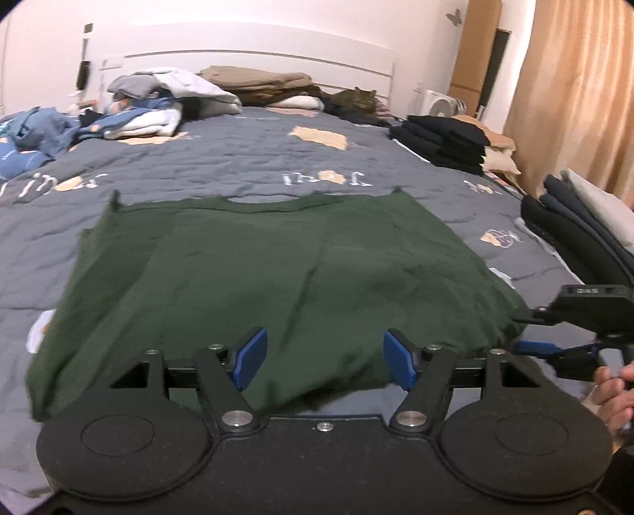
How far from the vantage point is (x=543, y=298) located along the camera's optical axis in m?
0.38

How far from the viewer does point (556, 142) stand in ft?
3.88

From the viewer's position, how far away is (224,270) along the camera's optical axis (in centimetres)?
27.0

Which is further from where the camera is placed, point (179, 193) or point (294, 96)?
point (294, 96)

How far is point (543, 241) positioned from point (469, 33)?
6.606 feet

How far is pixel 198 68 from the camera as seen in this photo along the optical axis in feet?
4.33

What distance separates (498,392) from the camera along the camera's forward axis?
6.5cm

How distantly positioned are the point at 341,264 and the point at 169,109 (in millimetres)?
913

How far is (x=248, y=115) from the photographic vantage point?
1075mm

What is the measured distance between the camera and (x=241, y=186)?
49.7cm

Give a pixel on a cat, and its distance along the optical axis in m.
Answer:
(359, 99), 1.359 m

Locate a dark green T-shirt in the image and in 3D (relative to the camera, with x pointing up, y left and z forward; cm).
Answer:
(277, 277), at (-1.4, 4.3, 26.7)

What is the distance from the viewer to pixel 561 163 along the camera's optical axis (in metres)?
1.19

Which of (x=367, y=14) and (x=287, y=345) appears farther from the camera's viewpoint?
(x=367, y=14)

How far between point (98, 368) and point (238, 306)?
128 millimetres

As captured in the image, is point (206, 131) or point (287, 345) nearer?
point (287, 345)

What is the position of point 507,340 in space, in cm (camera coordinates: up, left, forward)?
(-8.9, -20.7, 28.1)

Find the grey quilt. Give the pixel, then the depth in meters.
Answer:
[222,159], 0.600 meters

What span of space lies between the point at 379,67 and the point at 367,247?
6.183 ft

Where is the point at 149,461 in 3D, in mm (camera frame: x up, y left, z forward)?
(-40, 35, 41)
